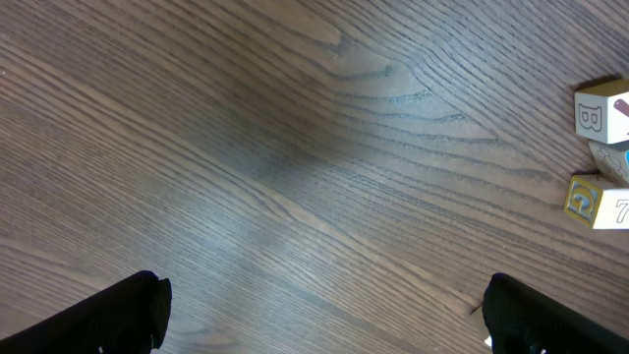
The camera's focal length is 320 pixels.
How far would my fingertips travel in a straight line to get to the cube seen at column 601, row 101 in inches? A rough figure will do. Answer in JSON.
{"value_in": 8}

